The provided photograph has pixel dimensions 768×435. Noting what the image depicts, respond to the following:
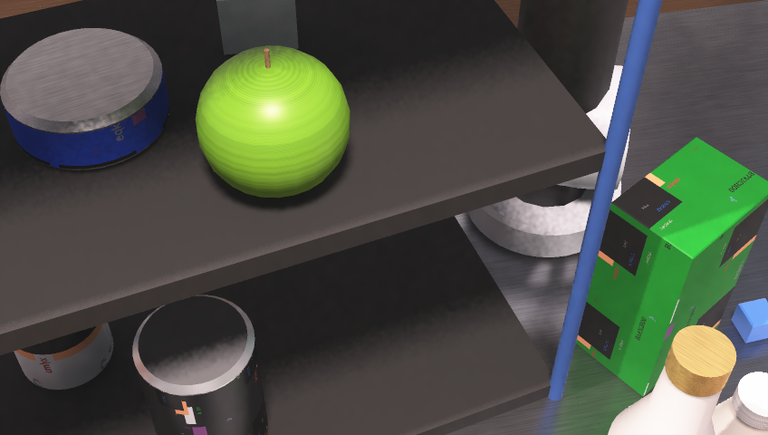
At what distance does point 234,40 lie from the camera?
597 millimetres

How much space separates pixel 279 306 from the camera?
0.77 metres

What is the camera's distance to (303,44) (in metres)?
0.61

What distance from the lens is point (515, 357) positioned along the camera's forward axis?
29.09 inches

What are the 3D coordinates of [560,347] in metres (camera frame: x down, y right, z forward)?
(0.088, 0.120, 0.688)

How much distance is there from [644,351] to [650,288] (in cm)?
6.2

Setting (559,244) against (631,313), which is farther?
(559,244)

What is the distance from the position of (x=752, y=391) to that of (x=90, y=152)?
389 millimetres

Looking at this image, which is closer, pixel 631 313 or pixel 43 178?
pixel 43 178

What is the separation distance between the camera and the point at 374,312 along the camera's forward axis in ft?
2.51

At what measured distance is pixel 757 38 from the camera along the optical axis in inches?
40.01

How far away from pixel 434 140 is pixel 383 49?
0.08 metres

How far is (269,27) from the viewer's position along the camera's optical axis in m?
0.59

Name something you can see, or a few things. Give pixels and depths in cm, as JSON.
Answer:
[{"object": "cube", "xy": [752, 320], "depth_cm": 75.3}]

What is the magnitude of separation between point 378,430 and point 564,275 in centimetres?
21.1

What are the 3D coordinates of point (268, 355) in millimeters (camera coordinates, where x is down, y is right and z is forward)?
(101, -84, 739)

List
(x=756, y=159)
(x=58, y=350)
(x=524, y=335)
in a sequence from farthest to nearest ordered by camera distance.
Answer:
(x=756, y=159) → (x=524, y=335) → (x=58, y=350)

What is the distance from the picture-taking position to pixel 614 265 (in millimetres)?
680
